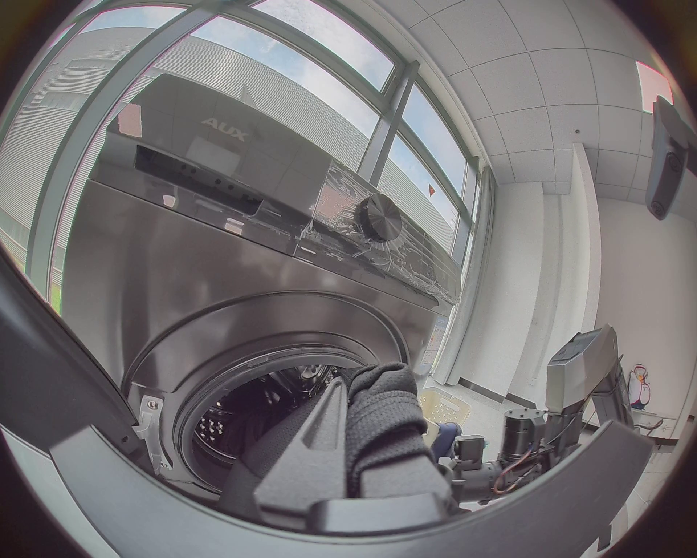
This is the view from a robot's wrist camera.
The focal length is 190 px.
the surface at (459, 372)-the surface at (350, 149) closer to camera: The surface at (350, 149).
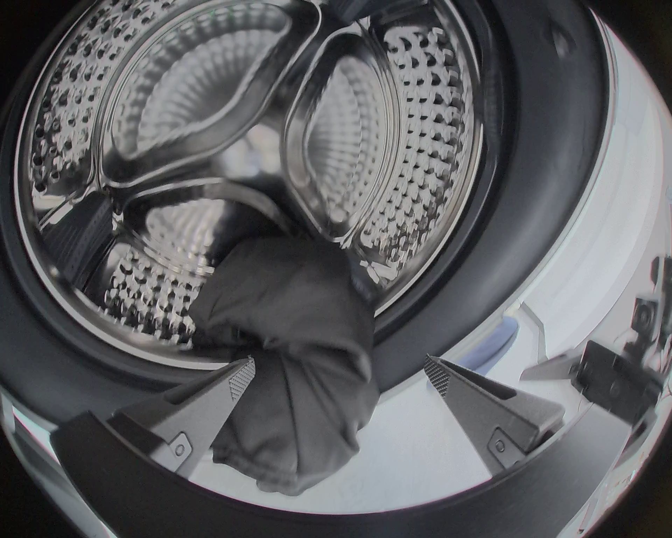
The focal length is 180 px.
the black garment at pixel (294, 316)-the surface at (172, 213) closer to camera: The black garment at pixel (294, 316).
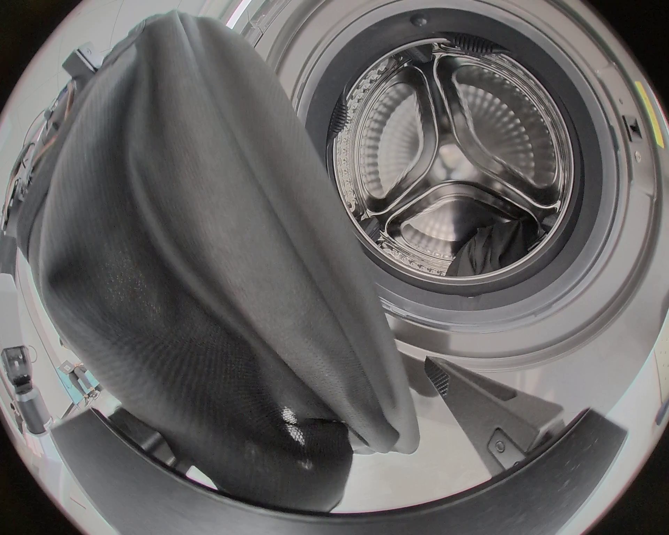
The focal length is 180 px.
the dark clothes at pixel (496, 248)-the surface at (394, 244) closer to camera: The dark clothes at pixel (496, 248).
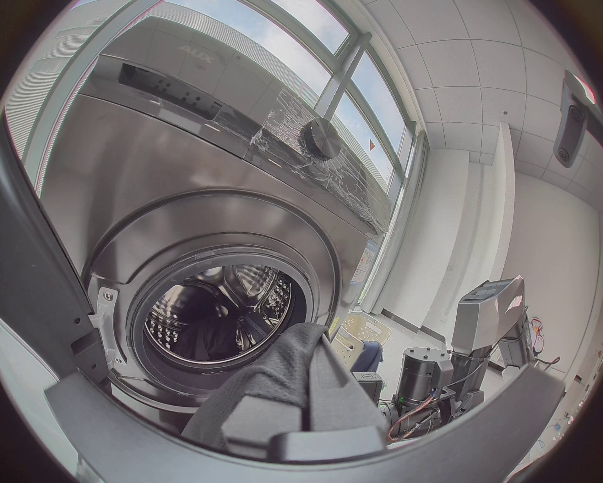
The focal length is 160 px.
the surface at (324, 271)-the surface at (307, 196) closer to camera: The surface at (307, 196).
